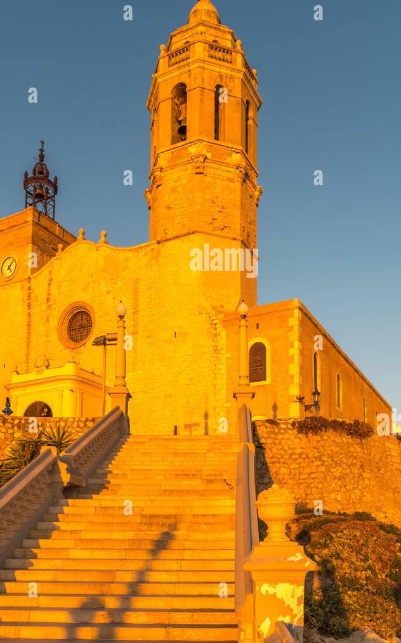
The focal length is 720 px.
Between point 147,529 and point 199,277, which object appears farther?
point 199,277

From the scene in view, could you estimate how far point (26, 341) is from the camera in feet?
113

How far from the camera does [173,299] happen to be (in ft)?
99.6

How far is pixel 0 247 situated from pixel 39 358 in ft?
28.1

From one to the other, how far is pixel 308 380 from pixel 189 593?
17.6m

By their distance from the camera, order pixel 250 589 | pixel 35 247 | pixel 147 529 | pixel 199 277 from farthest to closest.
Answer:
pixel 35 247 → pixel 199 277 → pixel 147 529 → pixel 250 589

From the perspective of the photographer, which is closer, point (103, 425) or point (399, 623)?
point (399, 623)

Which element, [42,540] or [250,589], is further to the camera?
[42,540]

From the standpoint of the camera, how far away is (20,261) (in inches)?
1456

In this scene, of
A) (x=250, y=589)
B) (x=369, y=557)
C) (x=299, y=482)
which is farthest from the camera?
(x=299, y=482)

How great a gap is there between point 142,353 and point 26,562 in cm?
1911

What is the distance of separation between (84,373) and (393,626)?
18.4 metres

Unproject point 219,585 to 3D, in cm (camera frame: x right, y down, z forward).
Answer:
(27, 381, 1059)

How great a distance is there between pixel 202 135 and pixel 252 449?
62.6 ft

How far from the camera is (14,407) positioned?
31644 mm

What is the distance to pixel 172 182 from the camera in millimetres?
31914

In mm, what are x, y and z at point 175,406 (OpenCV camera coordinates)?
(-993, 3392, 28972)

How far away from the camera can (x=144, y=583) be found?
10883 millimetres

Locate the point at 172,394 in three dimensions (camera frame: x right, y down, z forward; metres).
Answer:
(-1.10, 2.91, 29.17)

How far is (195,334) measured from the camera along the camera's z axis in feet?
96.2

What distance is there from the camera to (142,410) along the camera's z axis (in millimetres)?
29827

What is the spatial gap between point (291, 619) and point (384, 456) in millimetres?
15406

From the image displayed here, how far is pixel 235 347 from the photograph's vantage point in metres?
28.2
